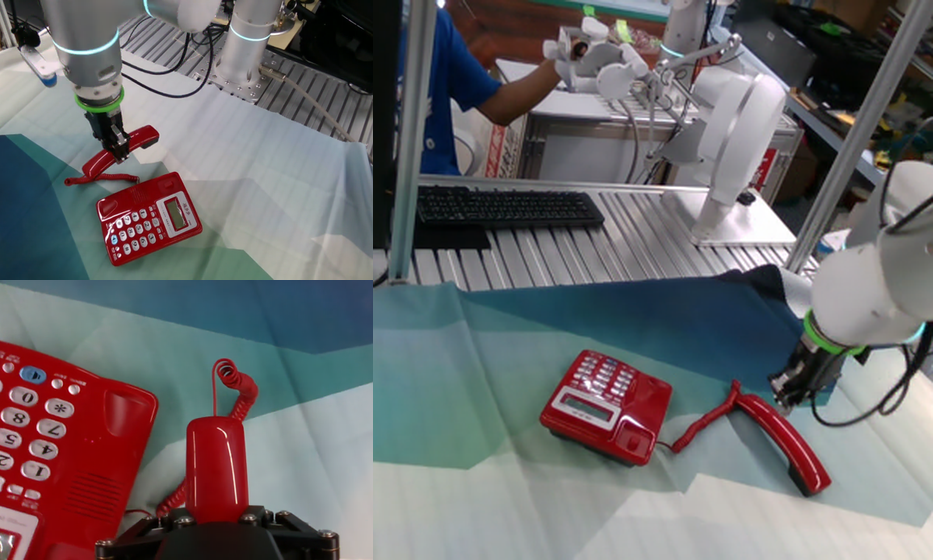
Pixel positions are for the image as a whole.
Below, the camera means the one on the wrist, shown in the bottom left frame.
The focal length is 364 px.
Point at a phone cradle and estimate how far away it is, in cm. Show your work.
Position in the image: (119, 444)
Edges: (9, 544), (70, 364)
Span in the image = √((70 - 9)² + (544 - 364)²) = 190 px
Real span ≈ 15.4 cm
Depth = focal length · real span / span in the image = 364 · 15.4 / 190 = 29.5 cm
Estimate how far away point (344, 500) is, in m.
0.374
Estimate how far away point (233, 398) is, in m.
0.355
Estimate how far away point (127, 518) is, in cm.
35.4
